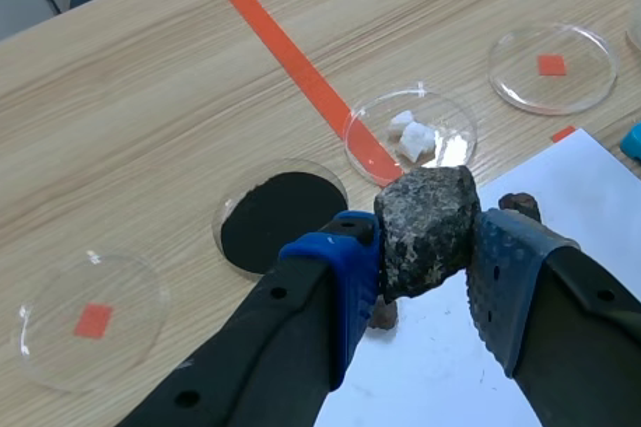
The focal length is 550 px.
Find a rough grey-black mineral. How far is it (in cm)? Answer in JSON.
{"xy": [427, 210], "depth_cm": 14.4}
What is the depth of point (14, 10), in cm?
88.7
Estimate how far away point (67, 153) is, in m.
0.397
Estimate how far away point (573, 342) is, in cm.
10.4
